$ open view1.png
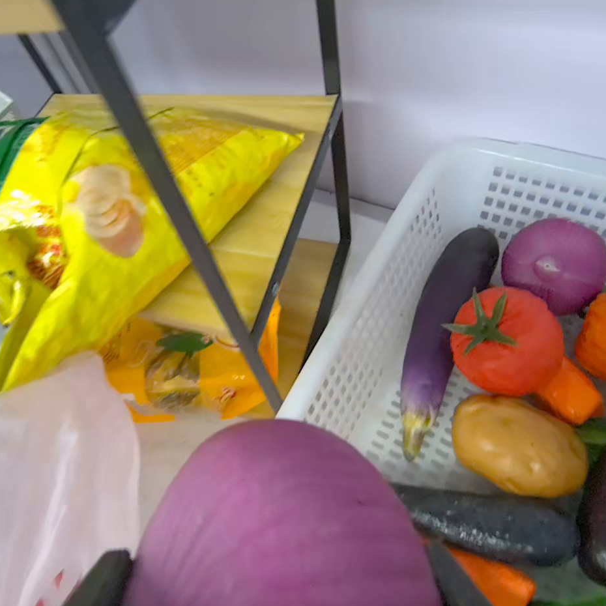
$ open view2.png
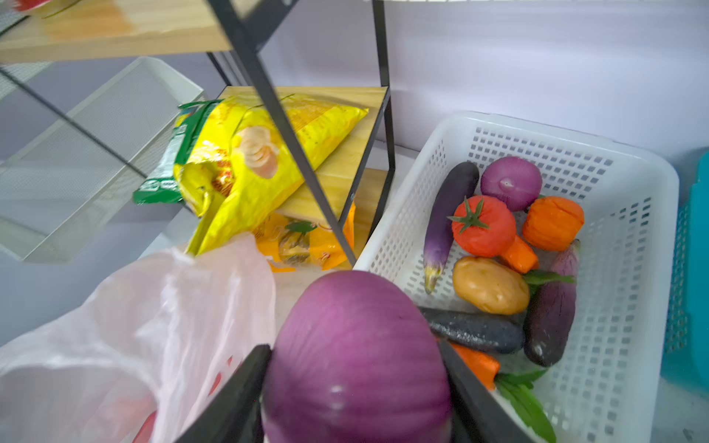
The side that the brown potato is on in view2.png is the right.
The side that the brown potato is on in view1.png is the right.
